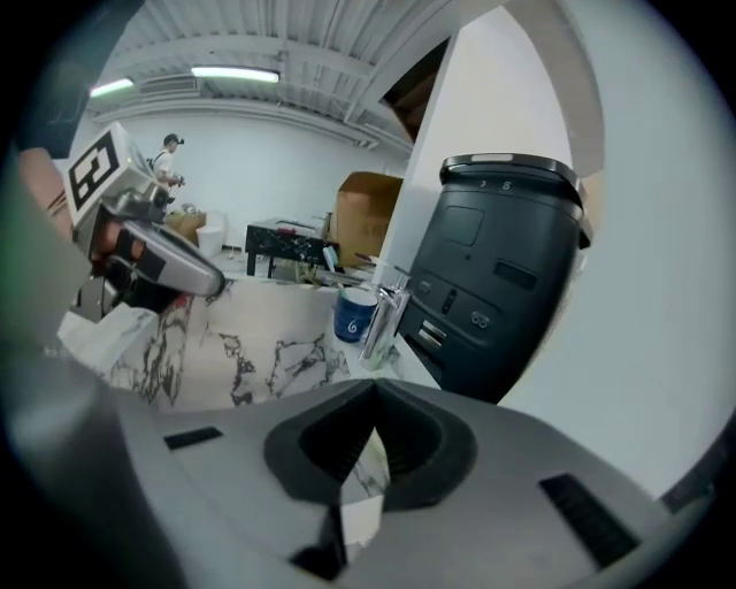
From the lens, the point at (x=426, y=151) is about 712 mm away.
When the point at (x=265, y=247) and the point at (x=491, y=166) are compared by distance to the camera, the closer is the point at (x=491, y=166).
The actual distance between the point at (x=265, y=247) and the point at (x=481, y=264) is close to 977 mm.
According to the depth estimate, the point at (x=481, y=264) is 463 mm from the camera.
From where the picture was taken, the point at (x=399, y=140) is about 2428 mm away.
